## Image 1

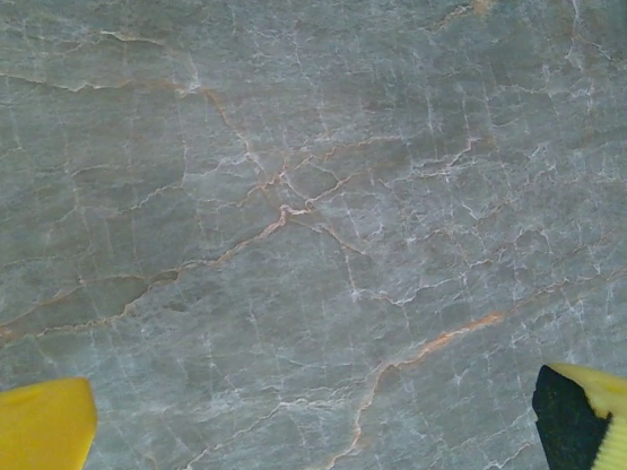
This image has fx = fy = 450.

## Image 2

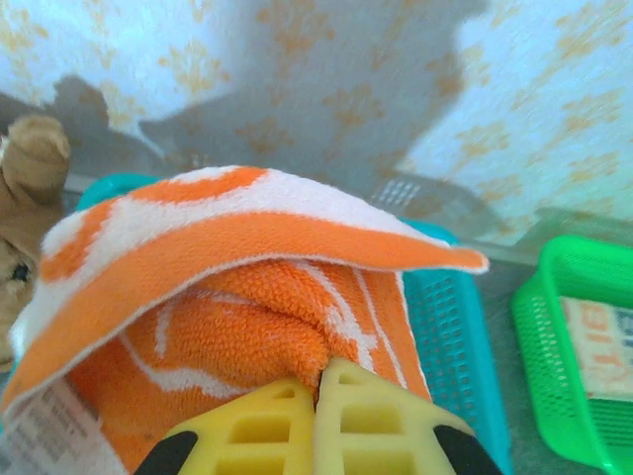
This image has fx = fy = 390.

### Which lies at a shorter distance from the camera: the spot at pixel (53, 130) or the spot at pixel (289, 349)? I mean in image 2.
the spot at pixel (289, 349)

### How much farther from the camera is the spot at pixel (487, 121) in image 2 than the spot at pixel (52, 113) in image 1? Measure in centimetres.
20.4 centimetres

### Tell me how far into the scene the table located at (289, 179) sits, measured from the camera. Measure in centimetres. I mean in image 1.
about 20.1 centimetres

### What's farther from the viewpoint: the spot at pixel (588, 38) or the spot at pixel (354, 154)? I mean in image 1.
the spot at pixel (588, 38)

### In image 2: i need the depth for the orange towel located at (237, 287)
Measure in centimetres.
about 8.5 centimetres

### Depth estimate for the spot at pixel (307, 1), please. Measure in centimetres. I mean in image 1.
about 19.7 centimetres

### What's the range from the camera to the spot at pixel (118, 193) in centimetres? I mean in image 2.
about 31.5 centimetres

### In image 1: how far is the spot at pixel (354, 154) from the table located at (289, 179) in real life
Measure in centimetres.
about 3.4 centimetres

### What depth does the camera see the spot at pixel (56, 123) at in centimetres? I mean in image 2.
about 30.7 centimetres

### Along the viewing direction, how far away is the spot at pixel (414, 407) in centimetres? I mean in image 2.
about 7.0 centimetres

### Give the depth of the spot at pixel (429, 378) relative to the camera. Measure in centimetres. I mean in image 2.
about 37.9 centimetres

